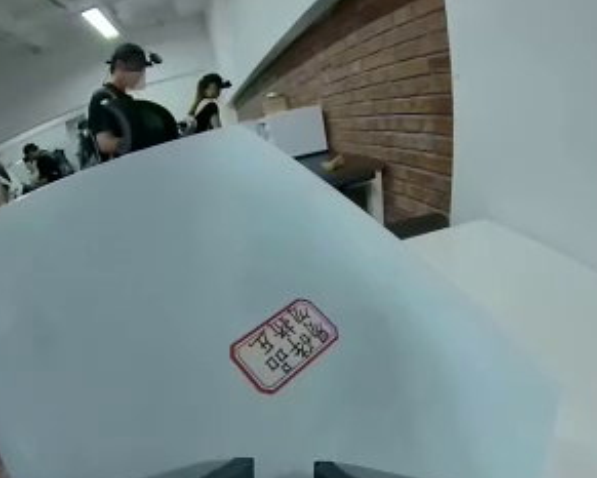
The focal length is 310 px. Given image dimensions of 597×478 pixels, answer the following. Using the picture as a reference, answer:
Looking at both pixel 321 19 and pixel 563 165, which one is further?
pixel 321 19

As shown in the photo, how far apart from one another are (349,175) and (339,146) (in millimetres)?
539

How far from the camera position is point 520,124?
43.7 centimetres

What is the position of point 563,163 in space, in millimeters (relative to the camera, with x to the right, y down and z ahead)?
(378, -127, 375)

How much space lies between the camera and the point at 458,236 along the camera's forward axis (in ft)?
1.596

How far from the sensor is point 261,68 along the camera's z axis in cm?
242.0

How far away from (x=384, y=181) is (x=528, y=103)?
0.860m

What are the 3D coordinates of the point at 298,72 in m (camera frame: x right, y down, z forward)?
(0.001, -1.032, 1.873)

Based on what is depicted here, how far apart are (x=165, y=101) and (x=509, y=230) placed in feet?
16.490

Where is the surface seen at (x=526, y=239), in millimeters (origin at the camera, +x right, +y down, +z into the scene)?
(375, -14, 452)

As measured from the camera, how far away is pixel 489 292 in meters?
0.341

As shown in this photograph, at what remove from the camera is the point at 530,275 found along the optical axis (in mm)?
357

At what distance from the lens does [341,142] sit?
1.575 m

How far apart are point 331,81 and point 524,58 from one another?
4.031 feet

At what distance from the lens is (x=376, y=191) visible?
50.15 inches

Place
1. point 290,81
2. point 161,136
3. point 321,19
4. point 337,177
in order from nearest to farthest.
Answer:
point 161,136 → point 337,177 → point 321,19 → point 290,81

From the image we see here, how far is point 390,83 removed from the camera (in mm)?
1059

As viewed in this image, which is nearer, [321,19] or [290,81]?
[321,19]

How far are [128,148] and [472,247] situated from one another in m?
0.698

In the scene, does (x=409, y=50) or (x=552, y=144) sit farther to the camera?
(x=409, y=50)

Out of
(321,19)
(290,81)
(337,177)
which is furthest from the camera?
(290,81)

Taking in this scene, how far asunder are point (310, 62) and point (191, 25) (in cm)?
369.0

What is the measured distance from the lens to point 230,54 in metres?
3.012
